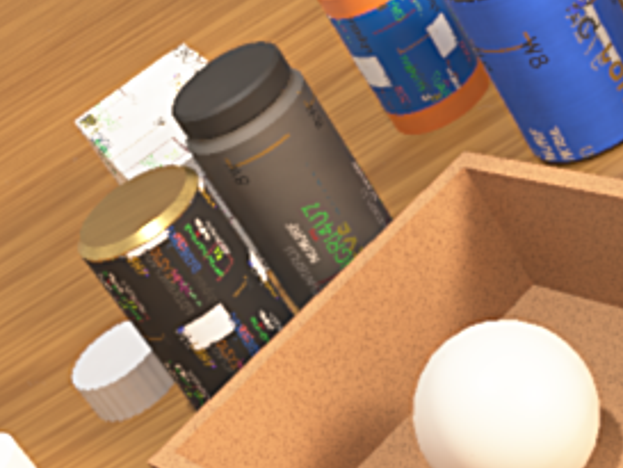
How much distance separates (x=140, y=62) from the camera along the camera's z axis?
1307 millimetres

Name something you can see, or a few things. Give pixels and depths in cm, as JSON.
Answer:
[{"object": "can", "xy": [183, 277], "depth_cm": 78.5}, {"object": "jar", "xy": [279, 167], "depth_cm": 83.0}]

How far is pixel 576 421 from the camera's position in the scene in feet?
2.132

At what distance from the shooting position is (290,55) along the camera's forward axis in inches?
46.00

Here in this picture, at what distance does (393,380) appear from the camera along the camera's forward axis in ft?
2.513

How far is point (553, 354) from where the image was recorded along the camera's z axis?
2.151 feet

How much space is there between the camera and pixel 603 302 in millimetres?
762

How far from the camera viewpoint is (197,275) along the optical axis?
788 millimetres
